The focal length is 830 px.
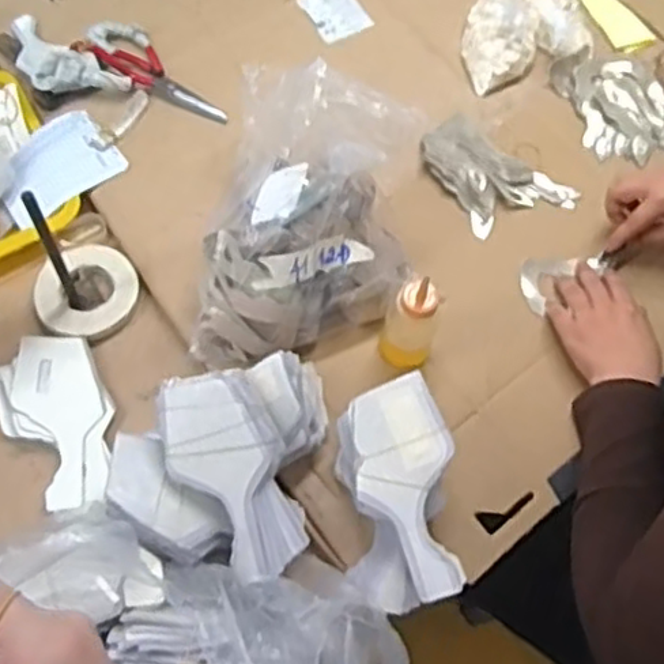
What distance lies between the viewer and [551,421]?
2.733 feet

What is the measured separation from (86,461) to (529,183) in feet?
1.847

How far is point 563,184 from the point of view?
94.4 centimetres

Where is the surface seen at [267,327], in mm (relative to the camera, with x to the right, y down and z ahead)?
(-64, -7, 814)

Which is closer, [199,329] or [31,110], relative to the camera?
[199,329]

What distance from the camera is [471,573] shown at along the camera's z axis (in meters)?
0.782

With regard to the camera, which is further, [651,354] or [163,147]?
[163,147]

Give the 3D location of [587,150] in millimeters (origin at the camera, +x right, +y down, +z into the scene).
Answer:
(302, -217, 974)

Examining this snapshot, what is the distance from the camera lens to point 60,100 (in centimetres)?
94.1

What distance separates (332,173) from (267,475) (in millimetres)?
278

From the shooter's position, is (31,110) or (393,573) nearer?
(393,573)

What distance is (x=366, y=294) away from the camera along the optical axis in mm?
824

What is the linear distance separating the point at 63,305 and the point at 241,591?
35.0 cm

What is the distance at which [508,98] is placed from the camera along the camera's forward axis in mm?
994

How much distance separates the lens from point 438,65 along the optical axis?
1.012m

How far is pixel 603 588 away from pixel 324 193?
0.405m

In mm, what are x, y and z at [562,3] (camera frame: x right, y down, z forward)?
(289, -411, 1004)

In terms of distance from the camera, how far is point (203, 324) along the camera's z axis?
818 millimetres

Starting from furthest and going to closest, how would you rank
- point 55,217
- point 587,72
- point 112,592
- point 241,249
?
point 587,72, point 55,217, point 241,249, point 112,592

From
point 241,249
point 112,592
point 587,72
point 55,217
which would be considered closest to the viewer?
point 112,592

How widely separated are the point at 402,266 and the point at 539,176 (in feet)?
0.699

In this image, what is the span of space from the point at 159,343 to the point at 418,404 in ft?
0.974

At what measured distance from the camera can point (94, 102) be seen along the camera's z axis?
942 millimetres
